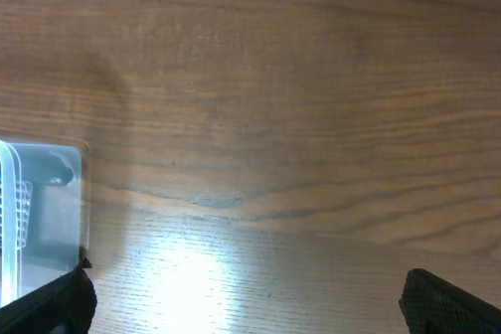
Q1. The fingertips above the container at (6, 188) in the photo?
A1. No.

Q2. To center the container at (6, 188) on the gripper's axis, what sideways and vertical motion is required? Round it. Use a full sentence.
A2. The sideways and vertical offset from the gripper's axis to the container at (6, 188) is 17 centimetres to the left and 3 centimetres down.

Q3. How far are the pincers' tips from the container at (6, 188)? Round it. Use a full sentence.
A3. The gap from the gripper tips to the container is around 21 centimetres.

